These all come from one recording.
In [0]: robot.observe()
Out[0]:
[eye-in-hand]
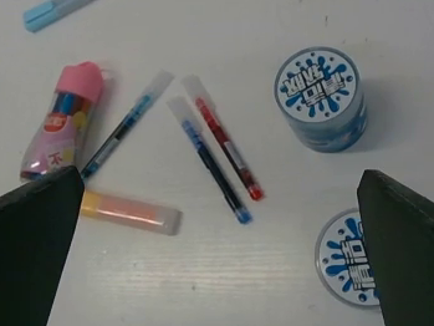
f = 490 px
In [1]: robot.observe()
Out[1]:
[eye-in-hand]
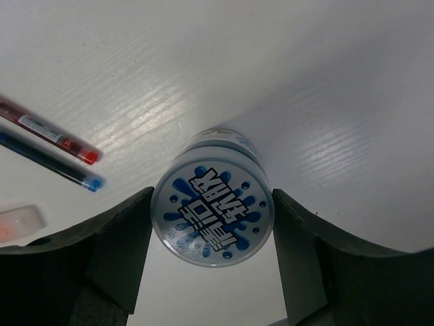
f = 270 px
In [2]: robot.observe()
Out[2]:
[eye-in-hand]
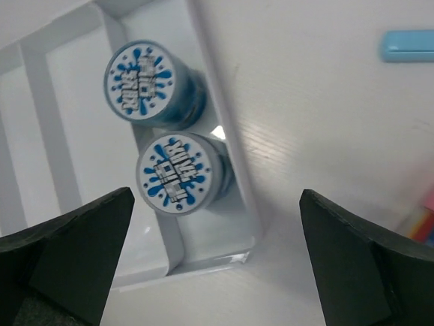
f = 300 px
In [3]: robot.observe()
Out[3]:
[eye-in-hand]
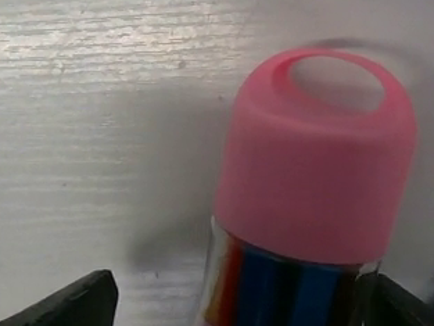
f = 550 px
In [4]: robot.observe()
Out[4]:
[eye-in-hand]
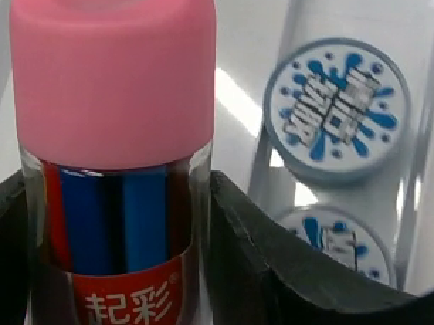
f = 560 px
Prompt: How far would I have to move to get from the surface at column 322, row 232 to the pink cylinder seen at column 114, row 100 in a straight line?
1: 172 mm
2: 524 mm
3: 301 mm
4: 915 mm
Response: 1

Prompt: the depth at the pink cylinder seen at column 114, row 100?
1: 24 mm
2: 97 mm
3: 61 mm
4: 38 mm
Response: 2

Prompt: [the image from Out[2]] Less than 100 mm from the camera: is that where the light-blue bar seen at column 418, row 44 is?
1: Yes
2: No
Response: 2

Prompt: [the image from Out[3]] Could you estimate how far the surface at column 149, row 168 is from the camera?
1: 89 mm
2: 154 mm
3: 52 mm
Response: 2

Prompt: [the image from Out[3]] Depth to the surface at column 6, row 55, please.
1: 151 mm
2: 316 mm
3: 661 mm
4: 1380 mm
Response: 1

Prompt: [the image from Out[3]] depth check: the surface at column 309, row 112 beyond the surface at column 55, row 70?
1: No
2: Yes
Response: 1

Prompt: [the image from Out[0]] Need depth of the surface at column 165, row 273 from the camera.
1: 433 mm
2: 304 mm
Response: 1

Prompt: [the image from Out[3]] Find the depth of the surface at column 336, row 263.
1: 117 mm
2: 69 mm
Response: 1

